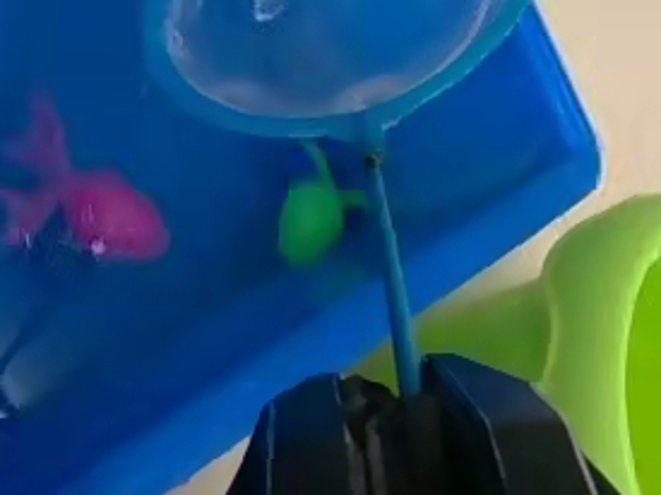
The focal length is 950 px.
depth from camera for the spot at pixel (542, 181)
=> approx. 22.5 cm
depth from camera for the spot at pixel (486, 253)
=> approx. 21.6 cm
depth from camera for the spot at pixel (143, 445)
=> approx. 16.5 cm
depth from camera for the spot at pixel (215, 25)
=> approx. 19.3 cm
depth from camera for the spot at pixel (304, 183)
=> approx. 23.4 cm
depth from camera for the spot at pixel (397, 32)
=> approx. 18.2 cm
